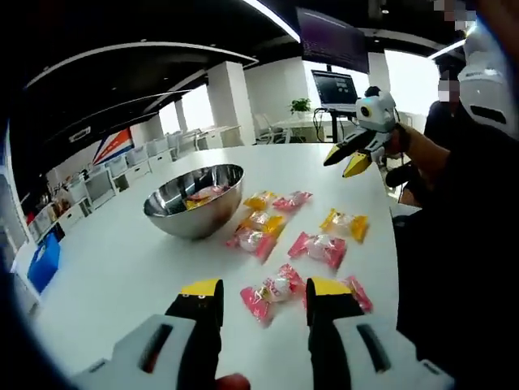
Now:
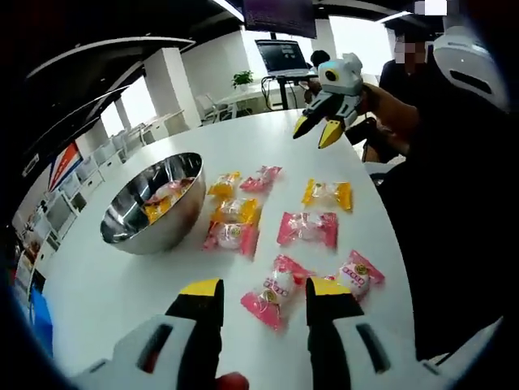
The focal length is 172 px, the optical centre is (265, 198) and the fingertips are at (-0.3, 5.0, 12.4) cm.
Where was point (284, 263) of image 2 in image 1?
[287, 271]
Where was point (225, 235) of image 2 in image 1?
[248, 238]
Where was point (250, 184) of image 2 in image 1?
[282, 203]
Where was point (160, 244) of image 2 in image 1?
[192, 230]
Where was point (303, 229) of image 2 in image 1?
[313, 248]
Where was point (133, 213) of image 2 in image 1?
[175, 202]
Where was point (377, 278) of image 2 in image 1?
[366, 304]
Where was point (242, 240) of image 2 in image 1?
[260, 246]
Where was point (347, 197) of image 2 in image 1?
[361, 229]
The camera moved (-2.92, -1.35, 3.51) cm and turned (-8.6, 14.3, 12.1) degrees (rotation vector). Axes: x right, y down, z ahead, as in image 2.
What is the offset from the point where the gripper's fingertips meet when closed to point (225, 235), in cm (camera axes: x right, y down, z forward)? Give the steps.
Same point in image 1: (248, 238)
Lens distortion: too large to triangulate
Estimated depth ≈ 21.0 cm
Right of the camera ≈ -5.0 cm
Down from the camera ≈ 4.7 cm
From the fingertips = (right, down, depth) - fingertips = (-5.0, 4.7, 21.0) - (-0.3, 5.0, 12.4) = (-4.7, -0.3, 8.6) cm
Would closing now pinch that exact spot? no
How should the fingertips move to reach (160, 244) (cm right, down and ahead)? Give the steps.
Same point in image 1: (192, 230)
Lens distortion: too large to triangulate
Estimated depth ≈ 17.3 cm
Right of the camera ≈ -12.6 cm
Down from the camera ≈ 5.5 cm
From the fingertips = (right, down, depth) - fingertips = (-12.6, 5.5, 17.3) - (-0.3, 5.0, 12.4) = (-12.3, 0.5, 4.9) cm
Would closing now pinch that exact spot? no
